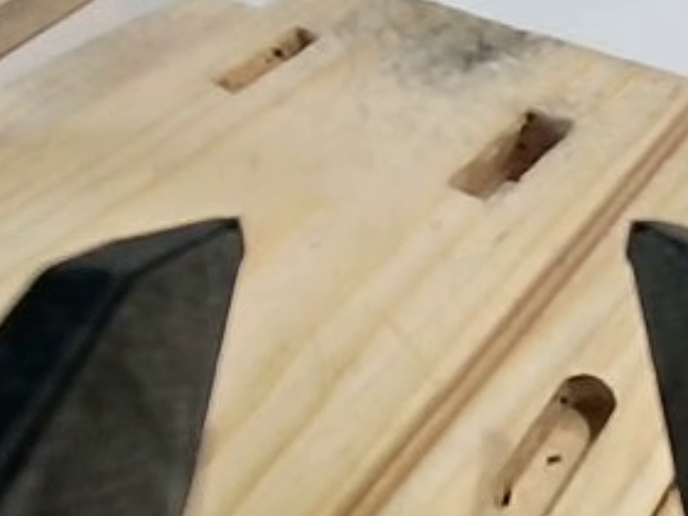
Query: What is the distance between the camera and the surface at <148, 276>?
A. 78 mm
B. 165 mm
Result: A
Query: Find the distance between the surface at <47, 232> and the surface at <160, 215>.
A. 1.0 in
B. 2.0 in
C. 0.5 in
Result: A
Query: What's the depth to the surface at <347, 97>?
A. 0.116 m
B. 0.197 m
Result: B
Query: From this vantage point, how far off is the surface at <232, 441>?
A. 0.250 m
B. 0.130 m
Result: B
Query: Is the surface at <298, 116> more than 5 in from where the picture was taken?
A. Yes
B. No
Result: A
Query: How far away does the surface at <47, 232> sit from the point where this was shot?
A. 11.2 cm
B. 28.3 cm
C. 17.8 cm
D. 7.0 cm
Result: C
